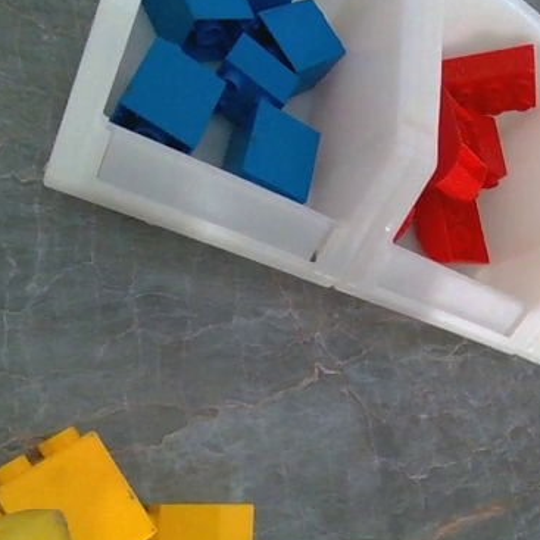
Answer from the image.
<question>If a person has spotted the blue brick at column 171, row 91, is looking rightward in the picture the right advice for finding the blue lego at column 309, row 44?</question>
<answer>Yes.</answer>
<question>Suppose the blue lego at column 309, row 44 stays put and the blue brick at column 171, row 91 is blown away from it. Would the blue brick at column 171, row 91 drift to the right in the photo?</question>
<answer>No.</answer>
